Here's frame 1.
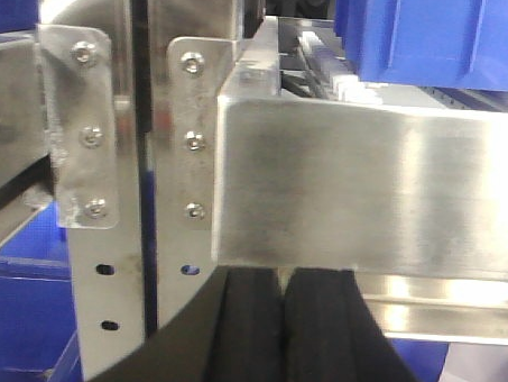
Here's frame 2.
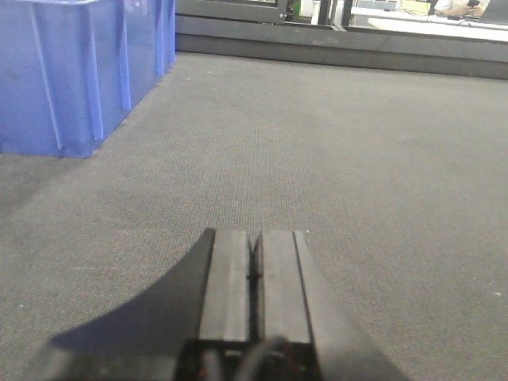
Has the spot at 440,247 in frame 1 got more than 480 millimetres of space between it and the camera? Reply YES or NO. NO
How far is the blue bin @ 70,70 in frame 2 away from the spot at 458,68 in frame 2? 1117 millimetres
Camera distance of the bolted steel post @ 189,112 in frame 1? 325 millimetres
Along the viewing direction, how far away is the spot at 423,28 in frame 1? 417 millimetres
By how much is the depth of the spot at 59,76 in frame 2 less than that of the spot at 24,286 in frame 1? 428 millimetres
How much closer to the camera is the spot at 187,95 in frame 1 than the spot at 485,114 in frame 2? 411 millimetres
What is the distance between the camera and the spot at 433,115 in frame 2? 685 millimetres
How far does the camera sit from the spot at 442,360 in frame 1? 847 millimetres
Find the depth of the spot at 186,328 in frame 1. 89 millimetres
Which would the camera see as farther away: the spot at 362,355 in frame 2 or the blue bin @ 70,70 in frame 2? the blue bin @ 70,70 in frame 2
